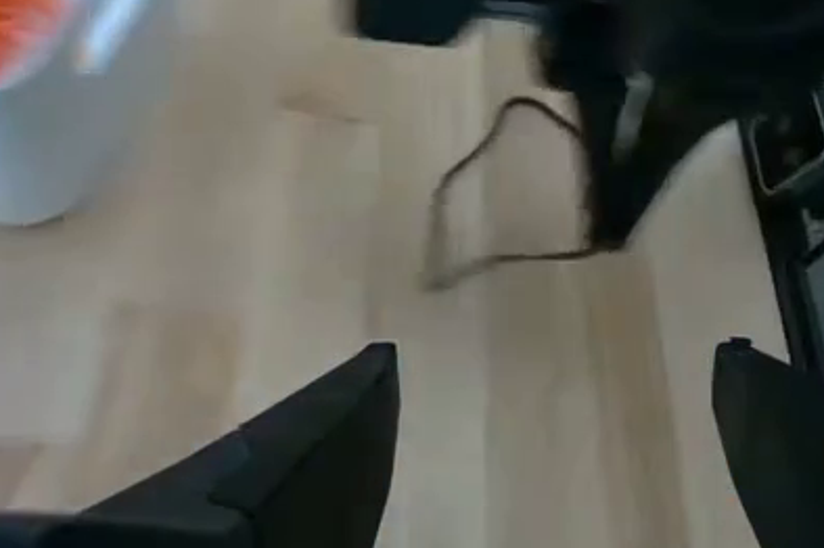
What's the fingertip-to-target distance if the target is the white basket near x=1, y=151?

182 mm

